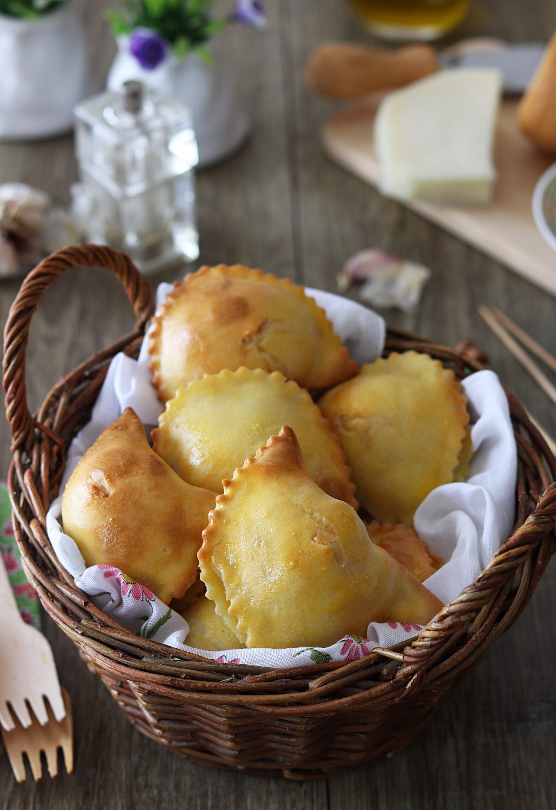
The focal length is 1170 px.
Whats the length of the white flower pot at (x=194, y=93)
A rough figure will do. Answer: 0.11 meters.
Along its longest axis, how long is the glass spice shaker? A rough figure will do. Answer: 0.12 meters.
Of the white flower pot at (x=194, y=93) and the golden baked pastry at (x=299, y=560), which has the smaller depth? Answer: The golden baked pastry.
